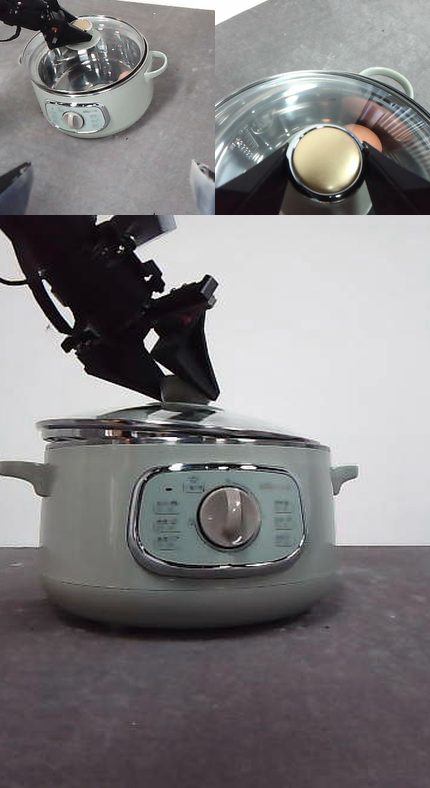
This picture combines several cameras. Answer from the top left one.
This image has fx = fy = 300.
sideways move to the pot at <99, 109>: left: 3.1 cm
the pot at <99, 109> distance to camera: 52.0 cm
